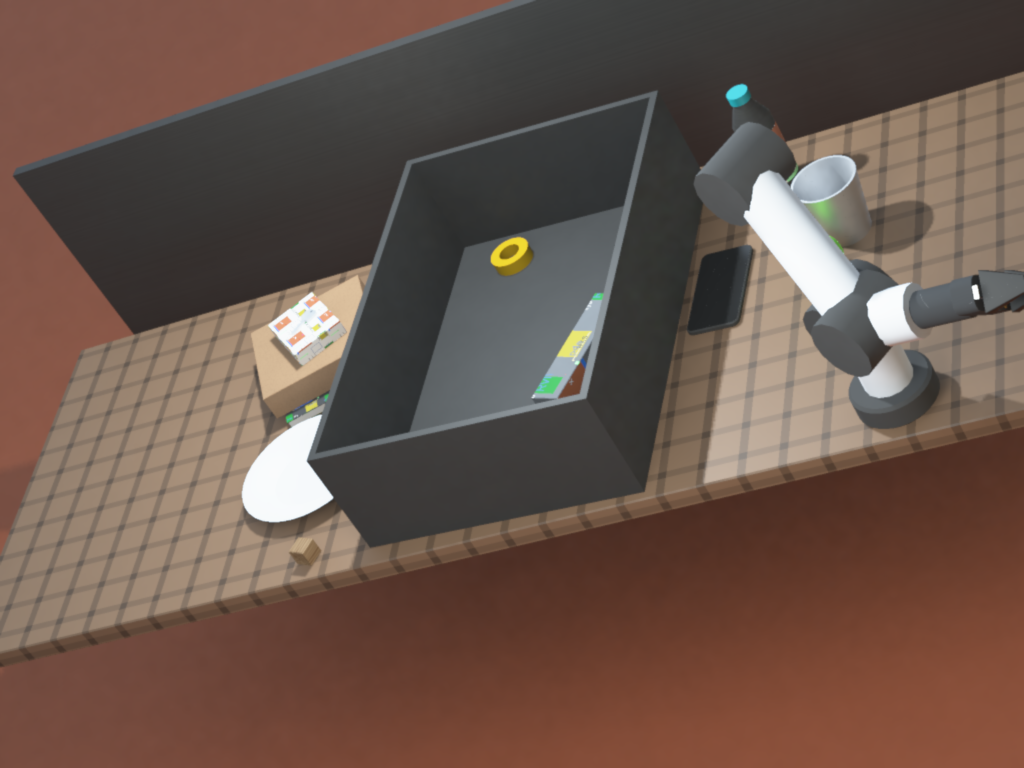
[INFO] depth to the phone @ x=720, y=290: 325 centimeters
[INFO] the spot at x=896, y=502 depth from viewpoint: 371 centimeters
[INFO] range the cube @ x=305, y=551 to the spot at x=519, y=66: 83 centimeters
